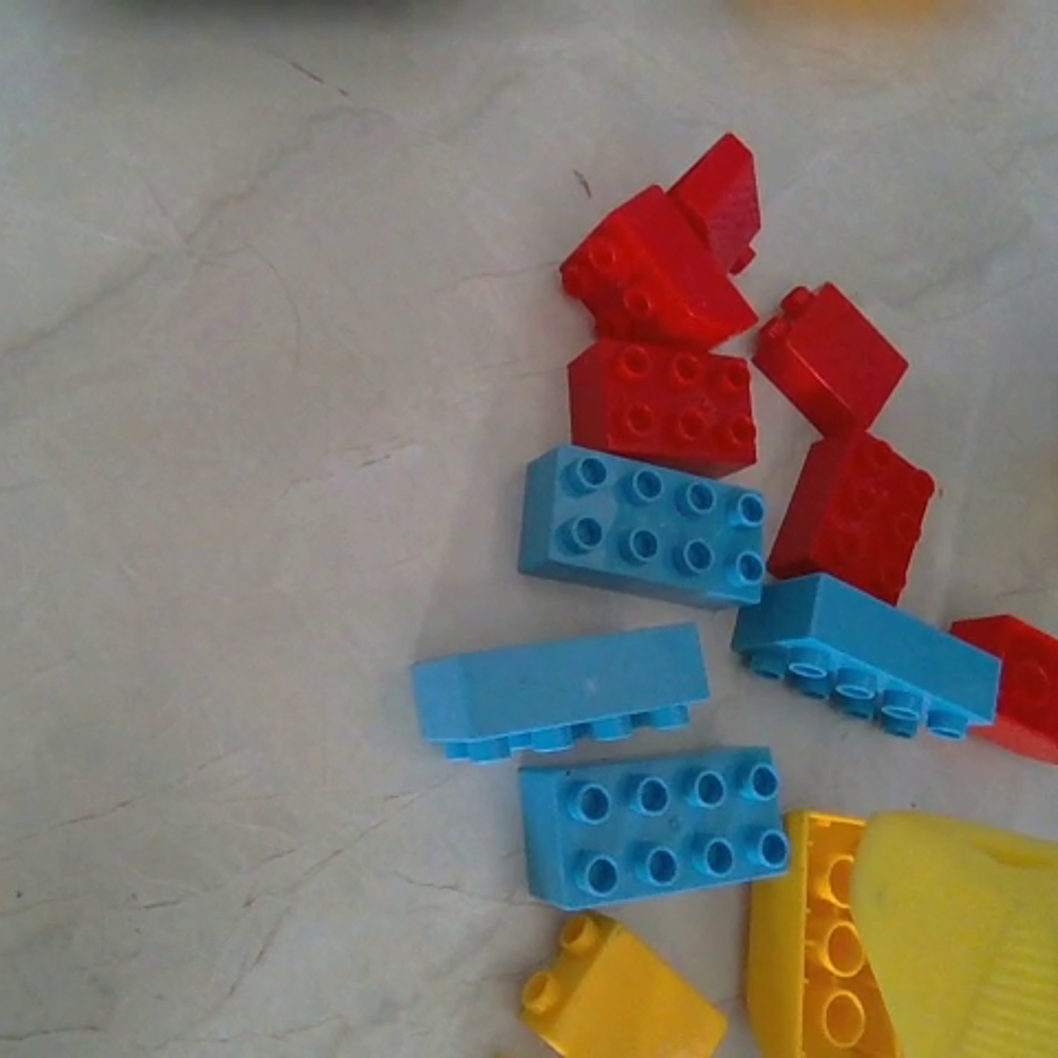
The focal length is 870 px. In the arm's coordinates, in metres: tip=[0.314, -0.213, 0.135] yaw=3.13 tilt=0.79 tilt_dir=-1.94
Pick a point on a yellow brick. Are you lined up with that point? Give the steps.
Yellow brick: pixel (609, 1001)
Going straight down, the gripper lands at: (249, 814)
Gap right in the picture ≈ 0.083 m
Gap up in the picture ≈ -0.043 m
Picture right, in the arm's axes = (cos(yaw), sin(yaw)) = (cos(3.13), sin(3.13)) = (-1.000, 0.012)
Picture up, in the arm's axes = (-sin(yaw), cos(yaw)) = (-0.012, -1.000)
Move = gap right × picture right + gap up × picture up = 0.083 × (-1.000, 0.012) + (-0.043) × (-0.012, -1.000) = (-0.082, 0.044) m
Goal = tip + move = (0.314, -0.213) + (-0.082, 0.044) = (0.232, -0.169) m
Distance to move = √((-0.082)² + 0.044²) = 0.093 m
Lined up (within 0.02 m)? 0.093 ≥ 0.02, so no
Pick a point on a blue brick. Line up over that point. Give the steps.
Blue brick: pixel (618, 832)
Going straight down, the gripper lands at: (249, 814)
Gap right in the picture ≈ 0.083 m
Gap up in the picture ≈ -0.005 m
Picture right, in the arm's axes = (cos(yaw), sin(yaw)) = (cos(3.13), sin(3.13)) = (-1.000, 0.012)
Picture up, in the arm's axes = (-sin(yaw), cos(yaw)) = (-0.012, -1.000)
Move = gap right × picture right + gap up × picture up = 0.083 × (-1.000, 0.012) + (-0.005) × (-0.012, -1.000) = (-0.083, 0.006) m
Goal = tip + move = (0.314, -0.213) + (-0.083, 0.006) = (0.231, -0.207) m
Distance to move = √((-0.083)² + 0.006²) = 0.083 m
Lined up before moving (within 0.02 m)? 0.083 ≥ 0.02, so no
